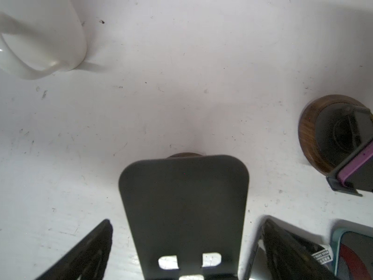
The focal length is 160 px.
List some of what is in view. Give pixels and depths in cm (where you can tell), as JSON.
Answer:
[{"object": "dark metal stand plate", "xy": [183, 206]}, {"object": "mug", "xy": [35, 36], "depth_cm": 12.6}]

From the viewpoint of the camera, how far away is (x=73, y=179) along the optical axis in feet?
0.561

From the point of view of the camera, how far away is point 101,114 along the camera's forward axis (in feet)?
0.596

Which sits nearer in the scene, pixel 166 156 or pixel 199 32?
pixel 166 156

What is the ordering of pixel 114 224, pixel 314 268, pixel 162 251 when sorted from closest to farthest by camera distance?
pixel 314 268
pixel 162 251
pixel 114 224

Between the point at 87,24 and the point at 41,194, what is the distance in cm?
19.6

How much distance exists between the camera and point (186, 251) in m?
0.098

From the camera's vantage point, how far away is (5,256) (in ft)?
0.523

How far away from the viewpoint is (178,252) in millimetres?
98

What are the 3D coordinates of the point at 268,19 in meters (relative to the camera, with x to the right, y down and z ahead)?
(0.108, -0.149, 0.205)

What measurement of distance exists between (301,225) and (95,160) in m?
0.234

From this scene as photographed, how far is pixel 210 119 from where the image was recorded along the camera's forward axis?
0.605 feet

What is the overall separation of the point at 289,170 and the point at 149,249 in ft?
0.537

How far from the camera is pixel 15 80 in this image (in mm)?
184

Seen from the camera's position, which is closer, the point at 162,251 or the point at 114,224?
the point at 162,251

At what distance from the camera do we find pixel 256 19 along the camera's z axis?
8.05 inches

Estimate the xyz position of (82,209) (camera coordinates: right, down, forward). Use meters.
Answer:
(-0.110, 0.069, 0.167)

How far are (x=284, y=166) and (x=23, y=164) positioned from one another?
28.9 cm
